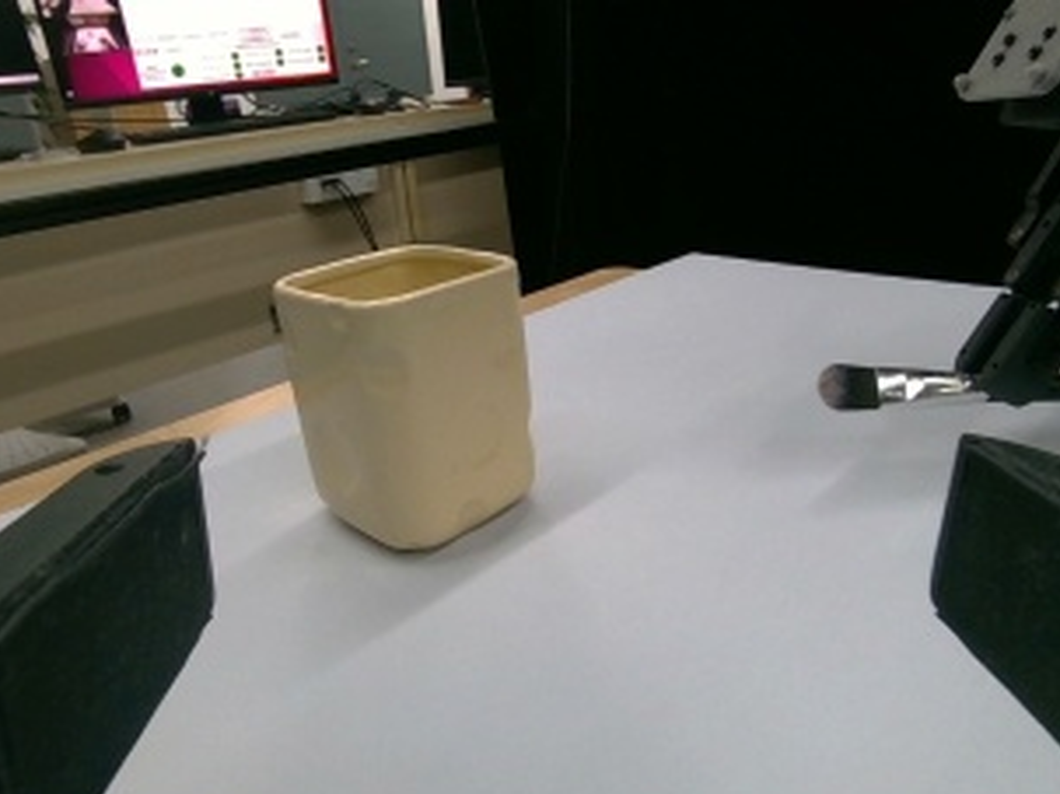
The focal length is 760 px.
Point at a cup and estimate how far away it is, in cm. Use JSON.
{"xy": [400, 320], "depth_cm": 26.8}
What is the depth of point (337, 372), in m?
0.287
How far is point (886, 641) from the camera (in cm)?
24.2
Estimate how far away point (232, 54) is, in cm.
168.9
